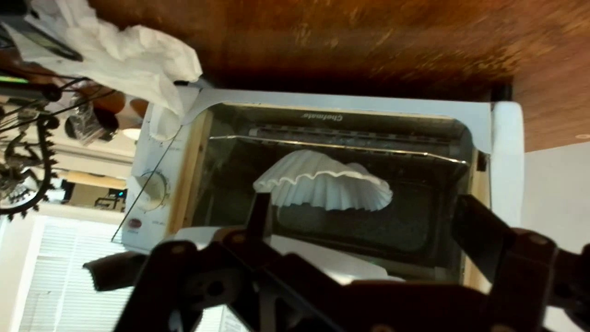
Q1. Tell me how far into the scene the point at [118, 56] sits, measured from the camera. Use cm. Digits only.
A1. 29.2

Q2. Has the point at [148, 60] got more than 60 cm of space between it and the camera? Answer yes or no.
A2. No.

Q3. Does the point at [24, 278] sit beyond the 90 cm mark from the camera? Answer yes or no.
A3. Yes.

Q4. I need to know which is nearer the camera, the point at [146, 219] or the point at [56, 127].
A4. point at [146, 219]

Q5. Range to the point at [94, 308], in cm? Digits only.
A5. 202.9

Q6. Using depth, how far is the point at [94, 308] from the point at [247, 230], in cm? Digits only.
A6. 240.4

